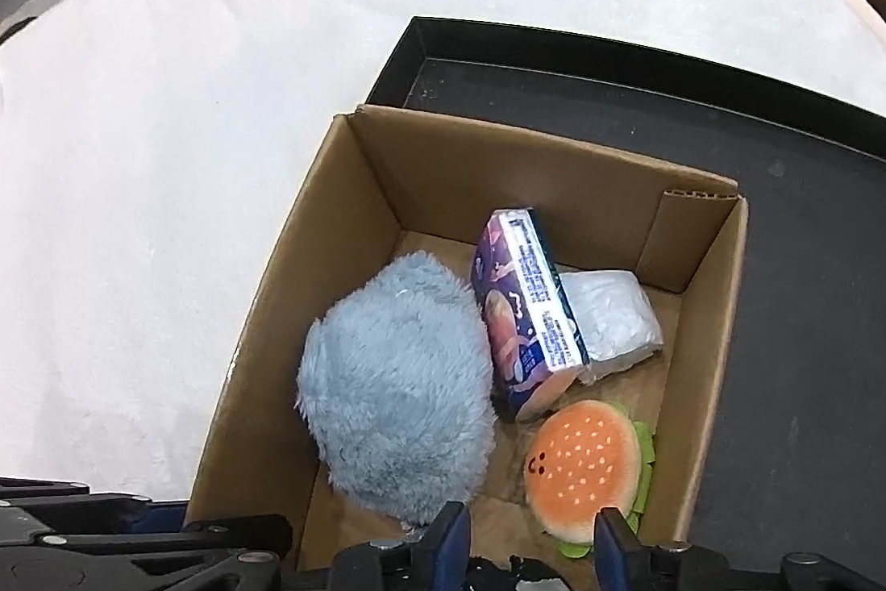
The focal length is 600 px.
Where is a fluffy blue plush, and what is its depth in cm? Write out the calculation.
Position in the image: (398, 391)
Edges: (313, 438), (490, 356)
Size in the image = √((490 - 313)² + (438 - 356)²) = 195 px
Real size ≈ 6.9 cm
Distance = focal length × real size / size in the image = 600 × 6.9 / 195 = 21.2 cm
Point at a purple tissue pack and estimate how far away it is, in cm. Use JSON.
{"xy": [527, 318], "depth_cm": 22.0}
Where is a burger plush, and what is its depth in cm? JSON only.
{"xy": [586, 472], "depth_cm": 22.4}
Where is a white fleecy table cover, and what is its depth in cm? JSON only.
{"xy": [151, 164], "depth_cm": 32.8}
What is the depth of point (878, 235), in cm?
28.5
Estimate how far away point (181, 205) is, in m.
0.317
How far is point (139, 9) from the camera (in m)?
0.376
